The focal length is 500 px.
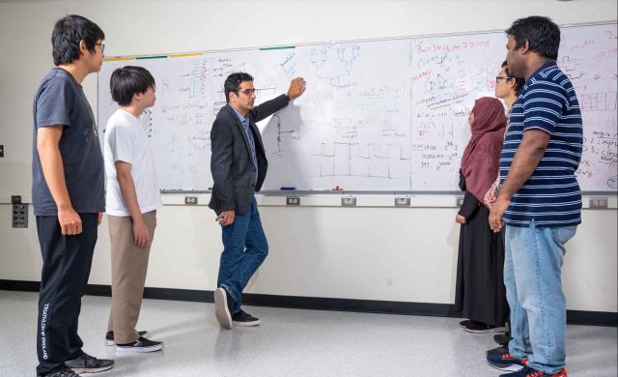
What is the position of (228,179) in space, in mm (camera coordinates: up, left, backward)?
(54, 471, -2941)

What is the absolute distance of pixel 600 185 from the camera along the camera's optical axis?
3.09 metres

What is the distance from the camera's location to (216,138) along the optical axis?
2.97 m

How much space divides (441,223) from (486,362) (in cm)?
106

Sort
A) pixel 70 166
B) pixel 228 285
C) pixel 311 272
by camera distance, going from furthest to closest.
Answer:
pixel 311 272, pixel 228 285, pixel 70 166

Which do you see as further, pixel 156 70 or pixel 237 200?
pixel 156 70

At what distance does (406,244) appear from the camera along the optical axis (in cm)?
337

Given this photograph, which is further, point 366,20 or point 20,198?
point 20,198

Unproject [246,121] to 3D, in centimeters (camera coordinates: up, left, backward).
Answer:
(42, 39, -315)

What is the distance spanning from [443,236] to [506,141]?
133 centimetres

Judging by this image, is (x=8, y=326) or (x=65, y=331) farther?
(x=8, y=326)

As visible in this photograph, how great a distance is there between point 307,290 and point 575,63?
226 cm

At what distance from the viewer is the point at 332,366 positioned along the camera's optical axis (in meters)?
2.37

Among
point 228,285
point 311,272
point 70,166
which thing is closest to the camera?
point 70,166

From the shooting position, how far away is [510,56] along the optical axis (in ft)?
6.64

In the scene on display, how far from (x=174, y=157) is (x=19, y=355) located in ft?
5.58

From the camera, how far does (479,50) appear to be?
10.6ft

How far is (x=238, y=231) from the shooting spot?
2.98 metres

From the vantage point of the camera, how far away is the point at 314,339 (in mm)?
2801

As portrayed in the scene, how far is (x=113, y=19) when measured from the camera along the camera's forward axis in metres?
3.88

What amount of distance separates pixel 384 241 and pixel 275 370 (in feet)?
4.44

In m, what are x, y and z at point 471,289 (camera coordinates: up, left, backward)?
(-0.57, -0.92, -2.85)

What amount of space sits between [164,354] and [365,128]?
1.88 metres
